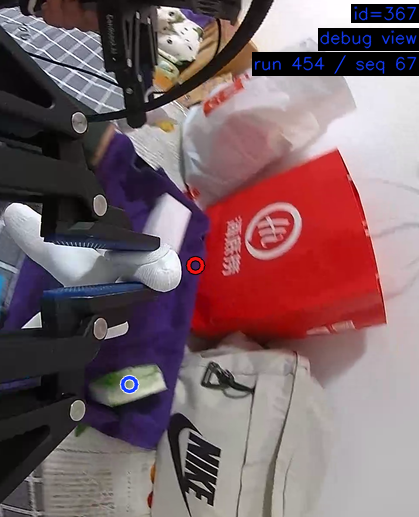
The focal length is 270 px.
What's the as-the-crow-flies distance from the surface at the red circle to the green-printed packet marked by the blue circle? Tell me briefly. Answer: Estimated: 20.3 cm.
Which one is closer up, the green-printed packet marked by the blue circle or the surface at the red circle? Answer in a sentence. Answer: The green-printed packet marked by the blue circle is the nearer one.
